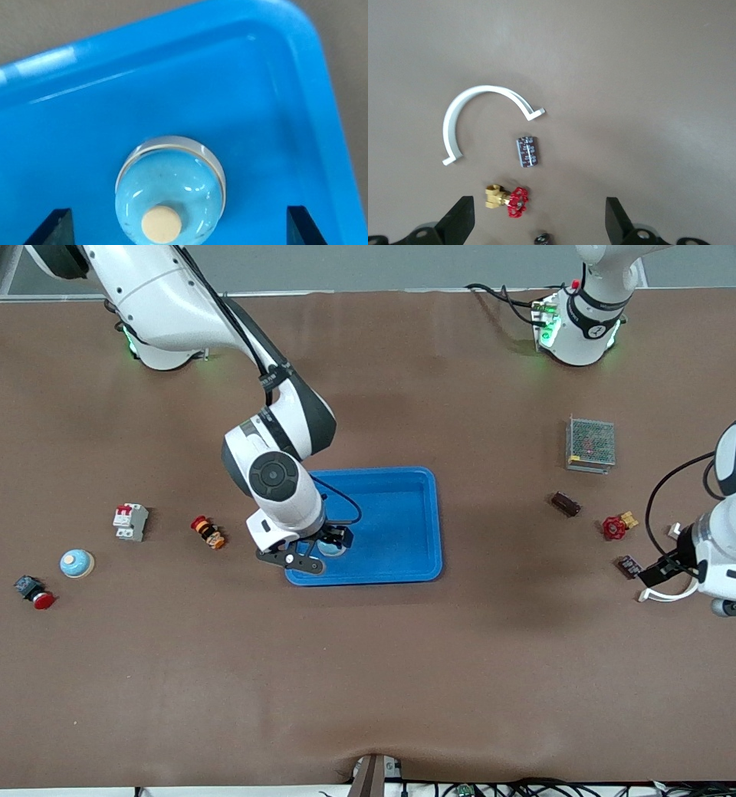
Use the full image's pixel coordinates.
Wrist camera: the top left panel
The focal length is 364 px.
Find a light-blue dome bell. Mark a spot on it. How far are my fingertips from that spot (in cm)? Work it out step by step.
Where the fingertips would meet: pixel (179, 213), depth ≈ 16.4 cm
Light-blue dome bell: pixel (170, 195), depth ≈ 18.4 cm
Forward = object depth − fingertip depth = 18.4 − 16.4 = 2.0 cm
Right of the fingertips ≈ -0.6 cm
Down from the fingertips ≈ -0.2 cm
Straight-line distance = √(forward² + right² + down²) = √(2.0² + (-0.6)² + (-0.2)²) = 2.1 cm
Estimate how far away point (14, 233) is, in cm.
23.1
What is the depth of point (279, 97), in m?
0.21
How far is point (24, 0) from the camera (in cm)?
20.5
